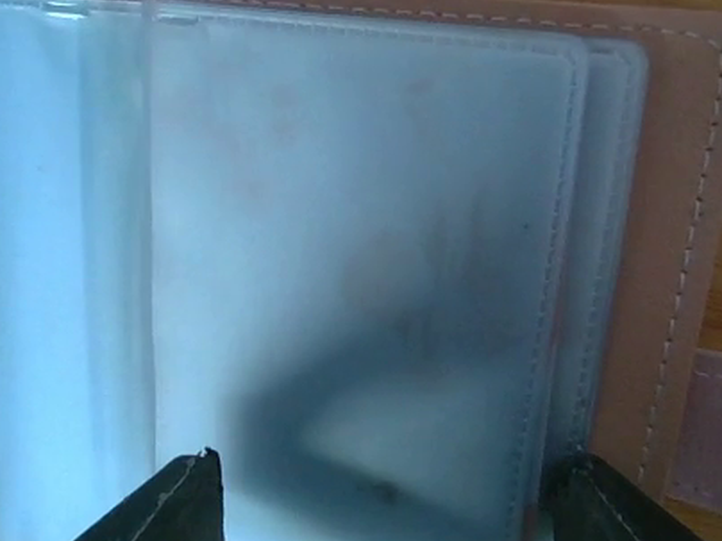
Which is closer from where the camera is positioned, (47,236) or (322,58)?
(322,58)

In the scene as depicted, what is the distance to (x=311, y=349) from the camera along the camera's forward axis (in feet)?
0.311

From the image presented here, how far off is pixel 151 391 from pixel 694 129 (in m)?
0.085

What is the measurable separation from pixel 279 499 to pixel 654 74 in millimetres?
76

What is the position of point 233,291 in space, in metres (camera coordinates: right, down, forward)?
(-0.017, 0.003, 0.097)

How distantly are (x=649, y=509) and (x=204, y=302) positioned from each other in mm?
62

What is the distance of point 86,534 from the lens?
0.072 metres

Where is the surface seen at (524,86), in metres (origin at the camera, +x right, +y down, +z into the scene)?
(0.019, -0.021, 0.078)

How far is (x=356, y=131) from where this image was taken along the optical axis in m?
0.085

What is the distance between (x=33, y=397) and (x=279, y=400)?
49 mm

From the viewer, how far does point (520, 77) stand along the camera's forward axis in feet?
0.257

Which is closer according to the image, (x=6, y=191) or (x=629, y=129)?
(x=629, y=129)

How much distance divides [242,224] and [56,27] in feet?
0.132

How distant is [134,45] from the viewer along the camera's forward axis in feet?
0.312

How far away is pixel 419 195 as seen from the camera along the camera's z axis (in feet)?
0.280

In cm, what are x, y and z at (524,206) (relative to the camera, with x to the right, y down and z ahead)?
(1.9, -0.8, 8.2)

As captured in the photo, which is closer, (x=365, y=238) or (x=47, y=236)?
(x=365, y=238)

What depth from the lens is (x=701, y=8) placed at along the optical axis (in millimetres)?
79

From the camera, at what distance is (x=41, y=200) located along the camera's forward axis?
0.109 meters

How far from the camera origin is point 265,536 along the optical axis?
4.13 inches
